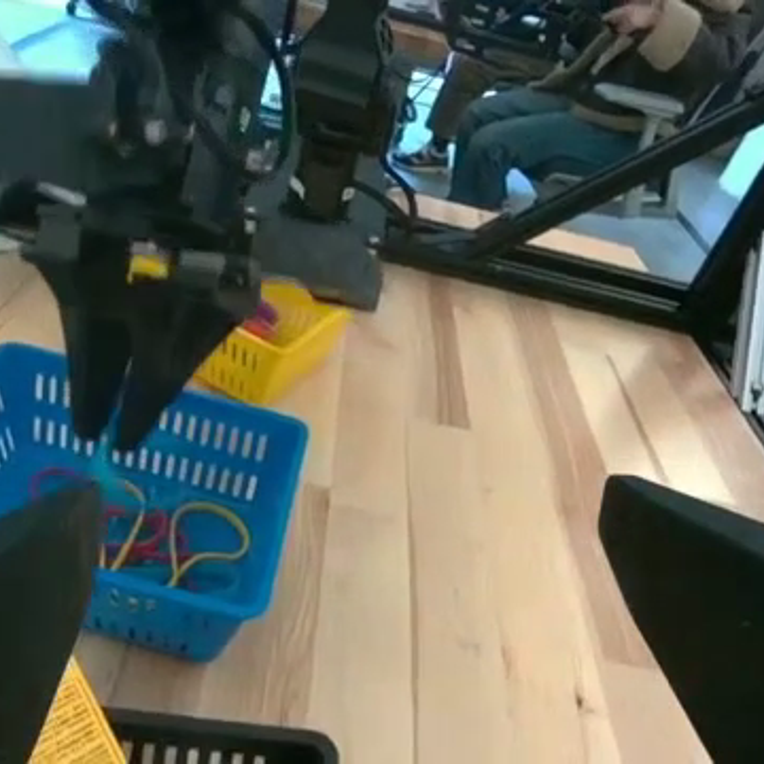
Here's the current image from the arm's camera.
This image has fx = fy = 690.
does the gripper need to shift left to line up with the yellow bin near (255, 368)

Yep

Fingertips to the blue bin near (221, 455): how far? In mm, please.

Looks like 234 mm.

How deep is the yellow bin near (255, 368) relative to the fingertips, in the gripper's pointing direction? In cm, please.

Close to 27.5 cm.

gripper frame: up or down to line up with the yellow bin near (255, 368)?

It's down in the gripper's frame.

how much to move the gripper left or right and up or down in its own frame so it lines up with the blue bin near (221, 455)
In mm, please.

Shift 49 mm to the left and 91 mm down.

